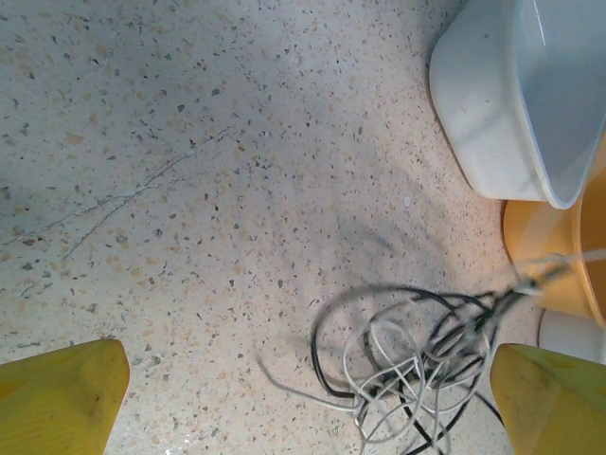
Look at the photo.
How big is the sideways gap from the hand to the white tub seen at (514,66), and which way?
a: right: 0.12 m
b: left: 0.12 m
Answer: a
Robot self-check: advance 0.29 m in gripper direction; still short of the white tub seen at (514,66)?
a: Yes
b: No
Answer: b
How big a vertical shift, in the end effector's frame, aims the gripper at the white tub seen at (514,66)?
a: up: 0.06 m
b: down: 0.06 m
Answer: a
